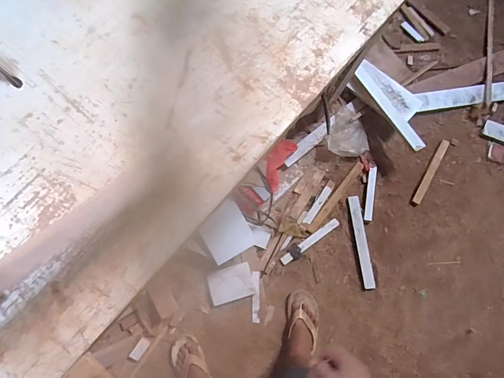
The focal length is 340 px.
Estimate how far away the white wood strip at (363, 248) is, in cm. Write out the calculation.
Edge pixels: (352, 196), (370, 289)
Physical size ≈ 36.8 cm
Size in the image = sqrt((370 - 352)^2 + (289 - 196)^2) = 95 px
Depth = focal length * physical size / size in the image = 340 * 36.8 / 95 = 131.7 cm
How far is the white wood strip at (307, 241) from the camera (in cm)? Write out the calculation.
Edge pixels: (280, 262), (336, 220)
Physical size ≈ 27.7 cm
Size in the image = sqrt((336 - 280)^2 + (262 - 220)^2) = 70 px
Depth = focal length * physical size / size in the image = 340 * 27.7 / 70 = 134.5 cm
